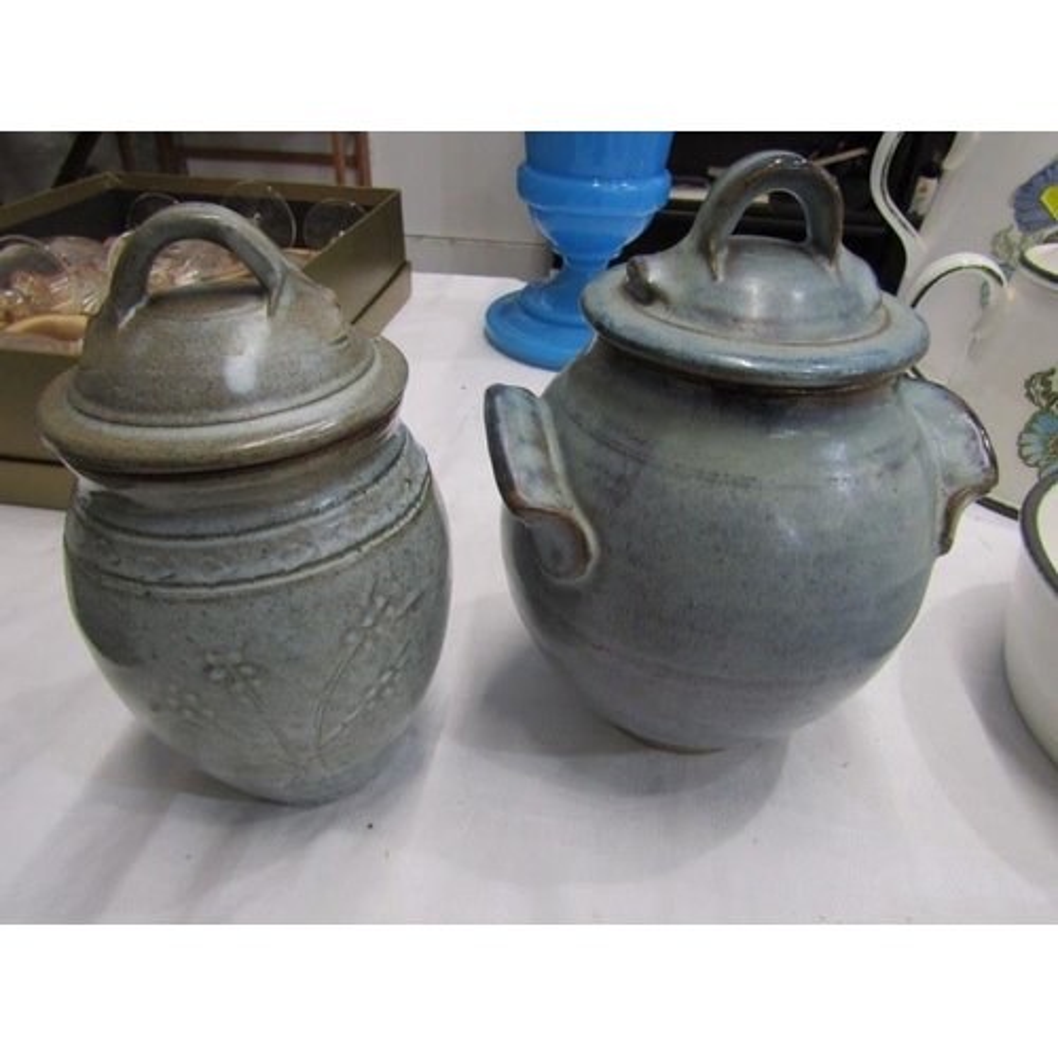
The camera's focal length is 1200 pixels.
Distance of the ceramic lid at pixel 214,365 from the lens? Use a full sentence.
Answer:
The estimated depth of the ceramic lid at pixel 214,365 from the camera is 39.5 centimetres.
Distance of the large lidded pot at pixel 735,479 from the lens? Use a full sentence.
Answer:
The estimated depth of the large lidded pot at pixel 735,479 from the camera is 41.9 centimetres.
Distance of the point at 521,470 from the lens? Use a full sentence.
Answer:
The estimated depth of the point at 521,470 from the camera is 43.6 centimetres.
